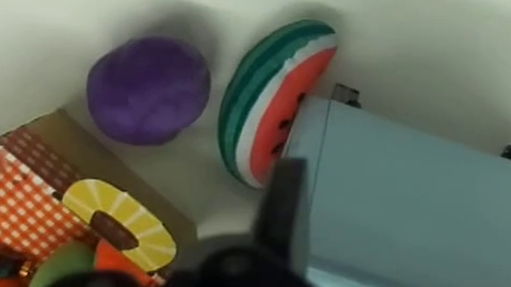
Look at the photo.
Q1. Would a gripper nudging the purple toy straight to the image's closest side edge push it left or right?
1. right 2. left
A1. 2

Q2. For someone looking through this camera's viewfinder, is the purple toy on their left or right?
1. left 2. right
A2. 1

